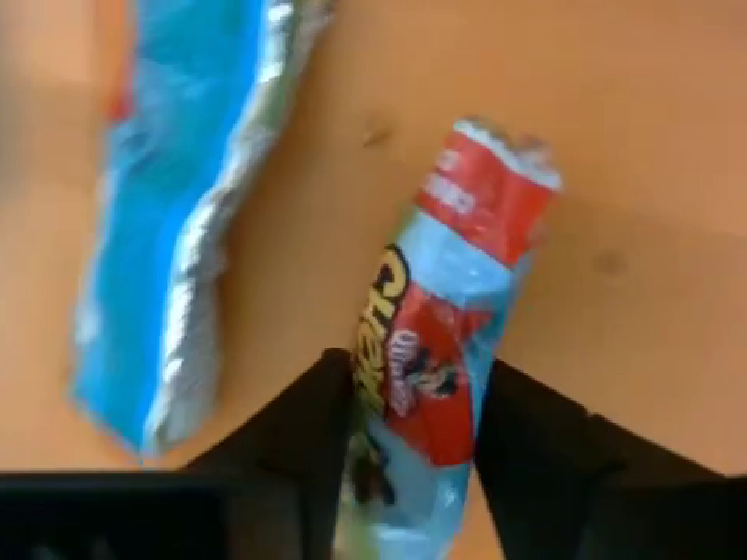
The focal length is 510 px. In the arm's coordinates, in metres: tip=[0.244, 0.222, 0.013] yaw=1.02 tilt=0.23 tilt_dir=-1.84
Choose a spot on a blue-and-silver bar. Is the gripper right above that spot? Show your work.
Blue-and-silver bar: at (175, 203)
Spot straight below the gripper: (405, 368)
Error right in the image: about -0.045 m
Error up in the image: about 0.036 m
Image right, in the arm's axes = (cos(yaw), sin(yaw)) = (cos(1.02), sin(1.02)) = (0.523, 0.852)
Image up, in the arm's axes = (-sin(yaw), cos(yaw)) = (-0.852, 0.523)
Move = error right * image right + error up * image up = -0.045 * (0.523, 0.852) + 0.036 * (-0.852, 0.523) = (-0.054, -0.020) m
Target = tip + move = (0.244, 0.222) + (-0.054, -0.020) = (0.190, 0.202) m
Length of the move = sqrt((-0.054)^2 + (-0.020)^2) = 0.058 m
Lined up (within 0.02 m)? 0.058 >= 0.02, so no
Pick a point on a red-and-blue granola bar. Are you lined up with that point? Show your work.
Red-and-blue granola bar: at (456, 296)
Spot straight below the gripper: (405, 368)
Error right in the image: about 0.010 m
Error up in the image: about 0.026 m
Image right, in the arm's axes = (cos(yaw), sin(yaw)) = (cos(1.02), sin(1.02)) = (0.523, 0.852)
Image up, in the arm's axes = (-sin(yaw), cos(yaw)) = (-0.852, 0.523)
Move = error right * image right + error up * image up = 0.010 * (0.523, 0.852) + 0.026 * (-0.852, 0.523) = (-0.017, 0.022) m
Target = tip + move = (0.244, 0.222) + (-0.017, 0.022) = (0.227, 0.244) m
Length of the move = sqrt((-0.017)^2 + 0.022^2) = 0.028 m
Lined up (within 0.02 m)? 0.028 >= 0.02, so no
